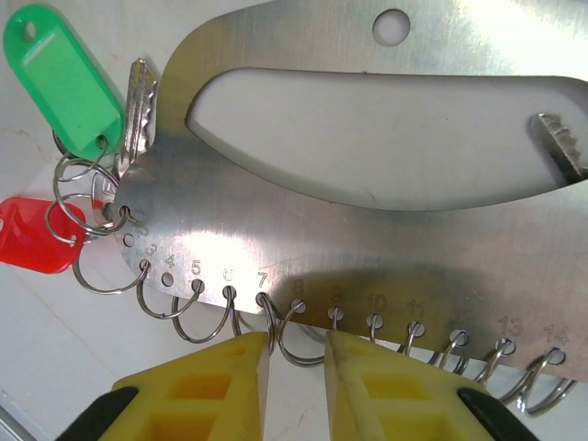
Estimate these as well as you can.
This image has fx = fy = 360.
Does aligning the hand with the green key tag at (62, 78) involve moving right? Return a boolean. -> False
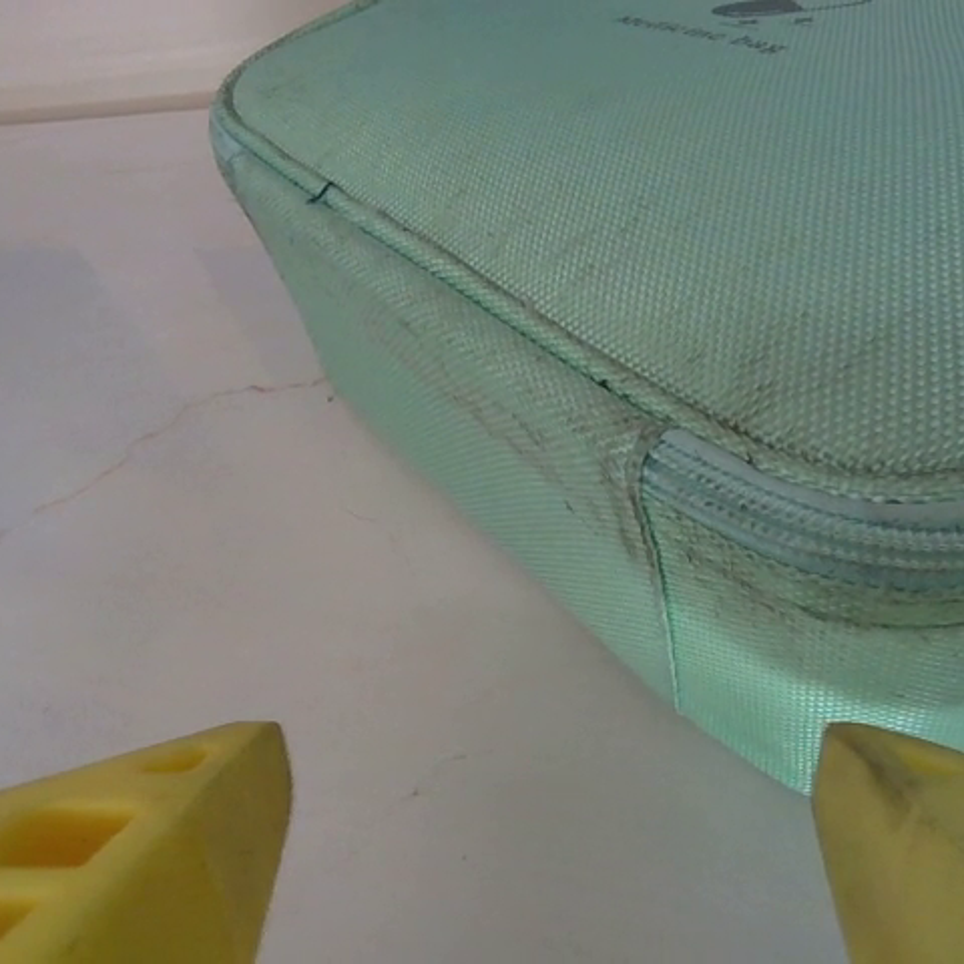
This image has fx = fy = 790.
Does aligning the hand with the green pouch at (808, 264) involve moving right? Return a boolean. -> True
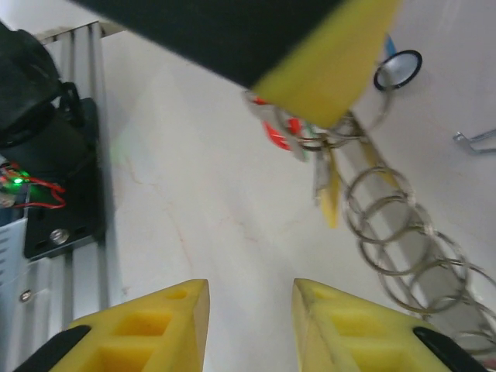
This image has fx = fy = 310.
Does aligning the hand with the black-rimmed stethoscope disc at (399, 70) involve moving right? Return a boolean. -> True
